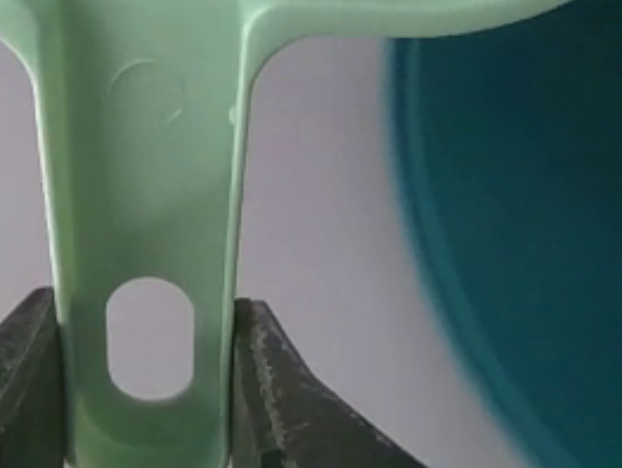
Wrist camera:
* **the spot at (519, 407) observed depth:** 0.327 m
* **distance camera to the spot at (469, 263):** 0.344 m
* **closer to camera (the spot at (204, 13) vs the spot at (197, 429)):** the spot at (204, 13)
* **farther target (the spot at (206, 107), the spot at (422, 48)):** the spot at (422, 48)
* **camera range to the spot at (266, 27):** 0.108 m
